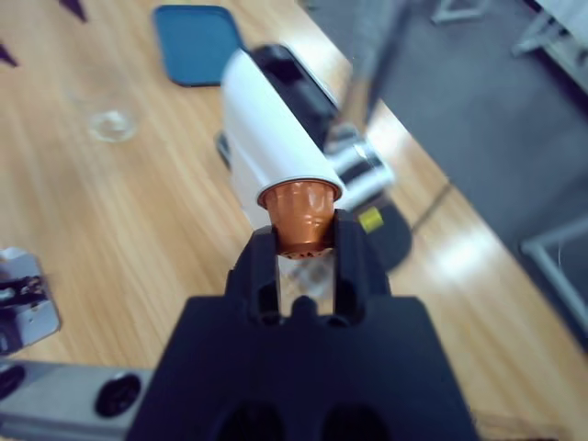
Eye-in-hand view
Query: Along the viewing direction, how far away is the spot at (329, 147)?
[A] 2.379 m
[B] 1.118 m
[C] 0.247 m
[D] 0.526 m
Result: C
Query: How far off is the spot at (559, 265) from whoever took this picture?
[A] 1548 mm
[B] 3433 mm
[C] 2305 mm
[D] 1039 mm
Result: A
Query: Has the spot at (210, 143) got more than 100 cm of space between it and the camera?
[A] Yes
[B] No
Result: B
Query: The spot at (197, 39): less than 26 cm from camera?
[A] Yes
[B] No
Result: B
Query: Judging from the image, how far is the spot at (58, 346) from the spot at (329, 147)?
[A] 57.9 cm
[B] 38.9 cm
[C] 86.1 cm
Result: B
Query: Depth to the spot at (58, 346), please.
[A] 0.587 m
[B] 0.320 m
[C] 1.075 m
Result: B
